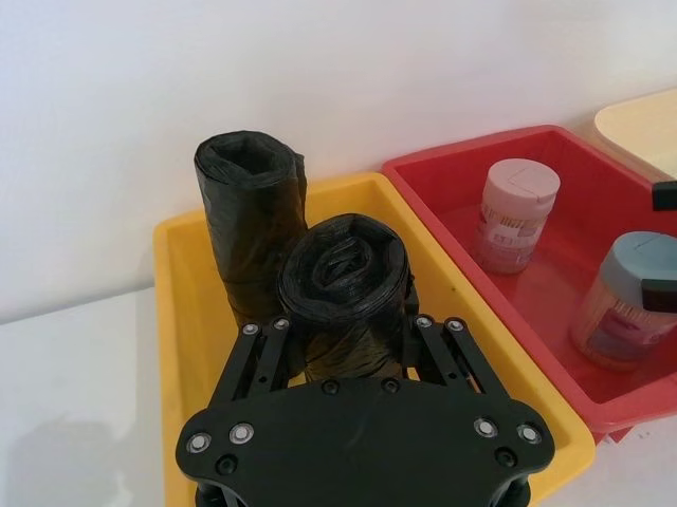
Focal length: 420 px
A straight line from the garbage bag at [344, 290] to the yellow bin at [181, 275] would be 20.0 centimeters long.
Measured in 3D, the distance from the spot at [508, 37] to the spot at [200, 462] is 35.8 centimeters.
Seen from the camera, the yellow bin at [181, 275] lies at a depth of 30.5 centimeters.
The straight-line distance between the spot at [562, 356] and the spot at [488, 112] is 21.1 centimeters.
